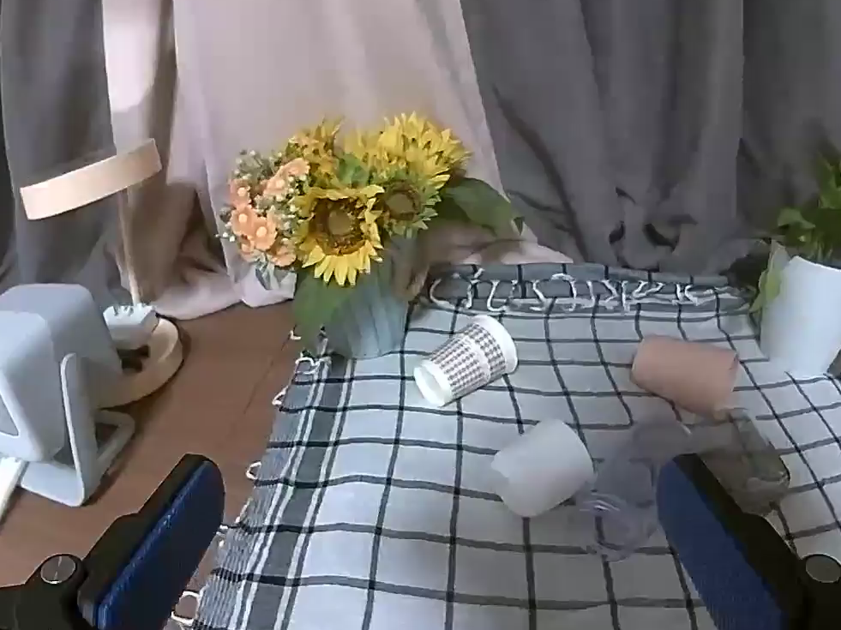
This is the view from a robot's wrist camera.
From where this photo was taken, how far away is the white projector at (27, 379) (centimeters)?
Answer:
Its depth is about 34 cm.
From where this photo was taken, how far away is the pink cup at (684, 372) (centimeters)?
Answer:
Its depth is about 49 cm.
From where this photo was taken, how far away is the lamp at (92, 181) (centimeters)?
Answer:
Its depth is about 44 cm.
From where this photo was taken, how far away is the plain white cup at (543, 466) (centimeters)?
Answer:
Its depth is about 39 cm.
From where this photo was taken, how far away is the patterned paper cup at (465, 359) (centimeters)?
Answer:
Its depth is about 53 cm.
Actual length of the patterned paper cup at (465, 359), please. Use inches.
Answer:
It's about 4 in long.
